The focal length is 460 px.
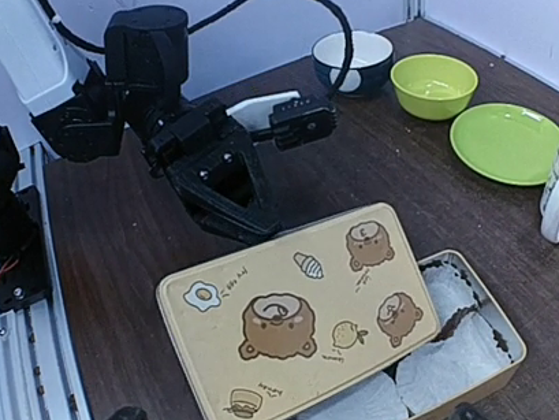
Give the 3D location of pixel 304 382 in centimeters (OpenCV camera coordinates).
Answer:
(1.5, 11.1, 28.4)

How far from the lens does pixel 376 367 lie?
29.8 cm

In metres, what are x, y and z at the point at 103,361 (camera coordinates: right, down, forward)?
(-0.161, 0.140, 0.391)

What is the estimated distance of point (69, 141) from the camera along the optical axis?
37.2cm

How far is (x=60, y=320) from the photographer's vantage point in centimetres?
42.7

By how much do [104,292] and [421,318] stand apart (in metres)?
0.31

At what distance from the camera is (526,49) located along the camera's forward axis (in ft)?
2.10

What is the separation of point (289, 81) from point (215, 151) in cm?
38.0

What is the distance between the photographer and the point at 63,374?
0.38 metres

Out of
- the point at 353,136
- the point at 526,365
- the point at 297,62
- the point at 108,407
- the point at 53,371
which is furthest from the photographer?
the point at 297,62

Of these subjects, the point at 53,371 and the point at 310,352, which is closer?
the point at 310,352

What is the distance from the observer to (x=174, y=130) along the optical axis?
0.33 metres

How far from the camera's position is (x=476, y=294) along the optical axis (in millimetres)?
354

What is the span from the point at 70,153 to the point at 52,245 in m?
0.17

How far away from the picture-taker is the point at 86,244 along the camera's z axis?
0.50 m

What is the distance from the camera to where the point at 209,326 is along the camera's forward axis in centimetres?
27.7

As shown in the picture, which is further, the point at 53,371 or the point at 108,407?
the point at 53,371

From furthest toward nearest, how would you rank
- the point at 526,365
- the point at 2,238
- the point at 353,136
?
the point at 353,136 > the point at 2,238 > the point at 526,365

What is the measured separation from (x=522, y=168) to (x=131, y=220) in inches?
17.79

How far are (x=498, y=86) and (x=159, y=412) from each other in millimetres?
601

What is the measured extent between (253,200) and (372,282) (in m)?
0.10

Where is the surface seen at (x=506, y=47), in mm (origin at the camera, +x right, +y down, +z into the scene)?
(379, -267, 676)

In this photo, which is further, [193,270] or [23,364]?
[23,364]
